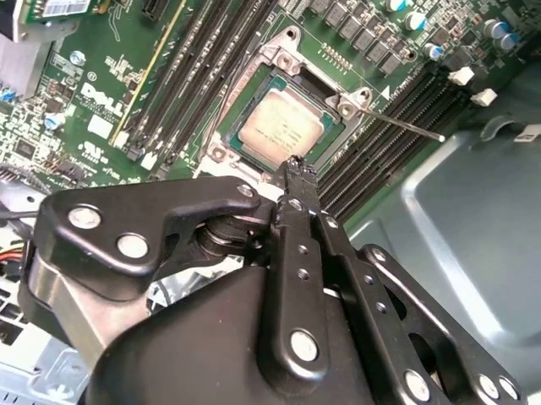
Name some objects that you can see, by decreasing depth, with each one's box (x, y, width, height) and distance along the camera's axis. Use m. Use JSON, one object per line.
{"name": "black RAM slot", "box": [320, 86, 122, 119], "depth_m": 0.216}
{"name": "white plastic connector", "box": [140, 152, 18, 18], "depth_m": 0.208}
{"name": "blue silver capacitor", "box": [44, 113, 22, 18], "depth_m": 0.204}
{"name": "black RAM slot", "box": [164, 0, 114, 166], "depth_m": 0.200}
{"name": "green motherboard", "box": [0, 0, 533, 219], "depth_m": 0.197}
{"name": "black RAM slot", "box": [320, 68, 114, 125], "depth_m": 0.192}
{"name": "white plastic connector", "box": [470, 89, 27, 18], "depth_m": 0.182}
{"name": "blue silver capacitor", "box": [424, 43, 20, 18], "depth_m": 0.180}
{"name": "blue silver capacitor", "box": [494, 33, 25, 18], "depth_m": 0.176}
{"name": "white plastic connector", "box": [448, 67, 26, 19], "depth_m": 0.176}
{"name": "blue silver capacitor", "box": [483, 19, 26, 21], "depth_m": 0.174}
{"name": "blue silver capacitor", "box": [404, 12, 23, 19], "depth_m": 0.171}

